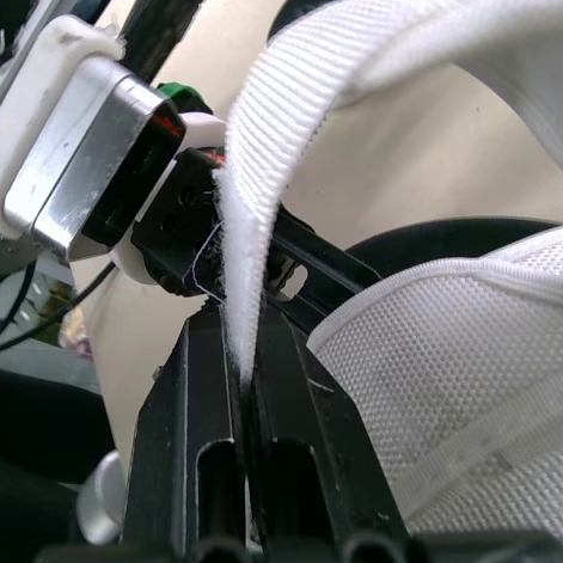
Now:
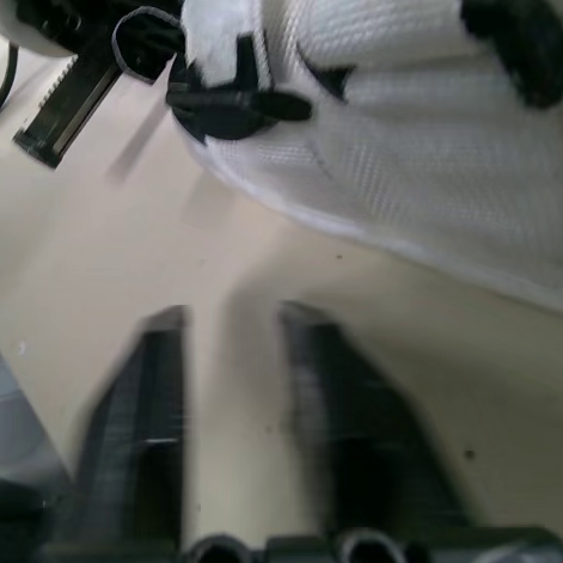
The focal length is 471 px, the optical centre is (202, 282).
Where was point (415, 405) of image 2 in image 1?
on the gripper
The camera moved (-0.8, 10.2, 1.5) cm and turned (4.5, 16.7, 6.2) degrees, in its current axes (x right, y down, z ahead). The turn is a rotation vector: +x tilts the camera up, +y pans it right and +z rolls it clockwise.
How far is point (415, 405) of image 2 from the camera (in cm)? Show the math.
In image 1: it moves with the camera, so can't triangulate
Depth by eye ≈ 7.7 cm
